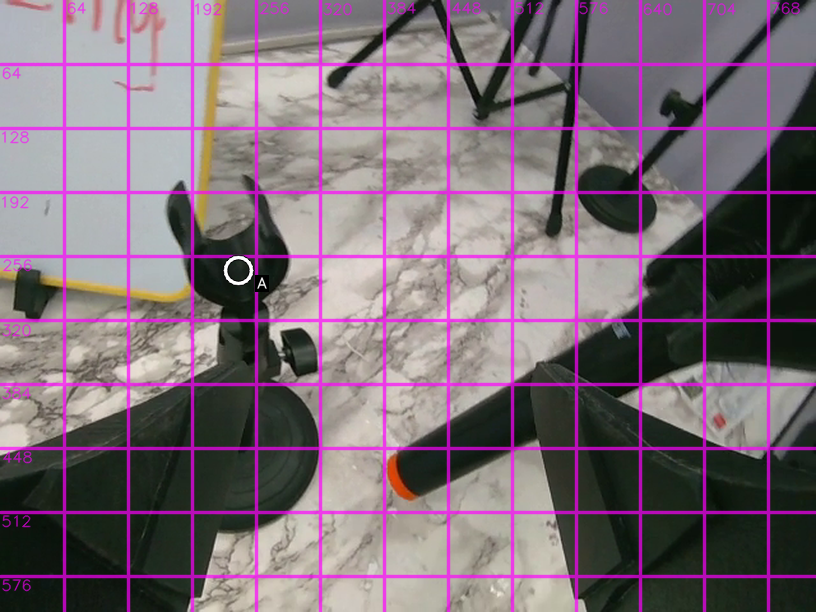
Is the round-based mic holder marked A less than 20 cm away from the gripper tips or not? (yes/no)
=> Yes.
